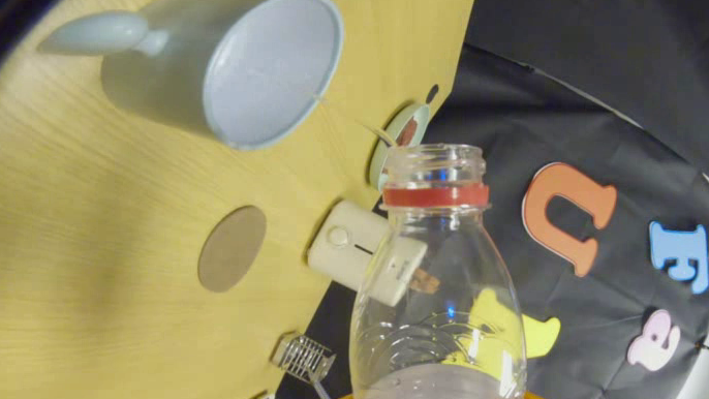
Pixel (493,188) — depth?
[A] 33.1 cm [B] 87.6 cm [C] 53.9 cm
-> B
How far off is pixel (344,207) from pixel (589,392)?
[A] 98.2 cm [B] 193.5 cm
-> A
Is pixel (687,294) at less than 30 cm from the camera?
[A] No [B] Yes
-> A
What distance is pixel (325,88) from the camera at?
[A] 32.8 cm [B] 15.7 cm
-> B
